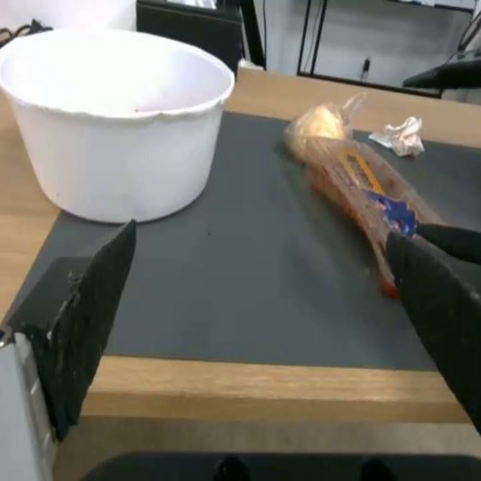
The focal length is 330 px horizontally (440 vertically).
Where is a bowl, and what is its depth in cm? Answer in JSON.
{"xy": [100, 119], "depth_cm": 24.4}
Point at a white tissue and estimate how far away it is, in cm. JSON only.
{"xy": [403, 139], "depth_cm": 52.0}
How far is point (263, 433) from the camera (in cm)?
102.8
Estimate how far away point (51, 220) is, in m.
0.30
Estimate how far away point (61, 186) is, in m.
0.29
